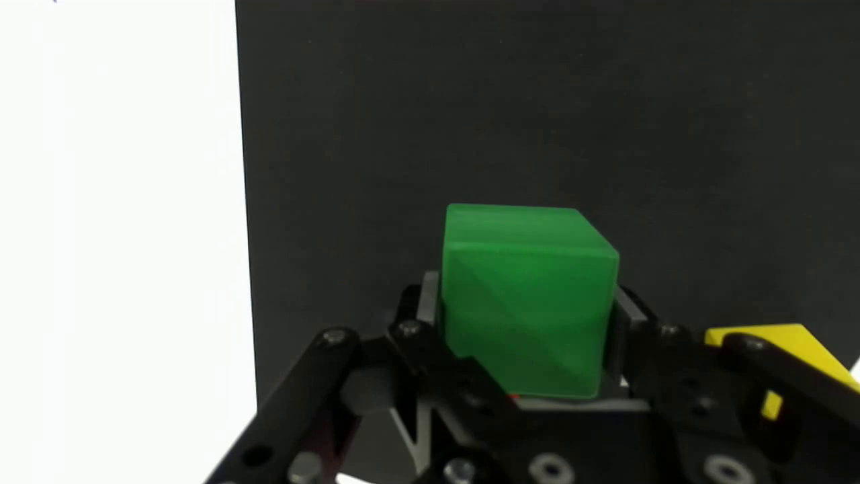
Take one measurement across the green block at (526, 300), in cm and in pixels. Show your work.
Actual size ≈ 5.1 cm
Endpoints: (441, 294), (611, 306)
Size in pixels = √((611 - 441)² + (306 - 294)²) = 170 px
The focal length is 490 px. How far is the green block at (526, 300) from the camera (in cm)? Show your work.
Distance from the camera = focal length × actual size / size in pixels = 490 × 5.1 / 170 = 14.7 cm
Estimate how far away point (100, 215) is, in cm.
32.7
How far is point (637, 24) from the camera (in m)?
0.228
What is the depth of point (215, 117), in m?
0.283
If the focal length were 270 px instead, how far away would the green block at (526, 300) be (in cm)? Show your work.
Distance from the camera = focal length × actual size / size in pixels = 270 × 5.1 / 170 = 8.1 cm
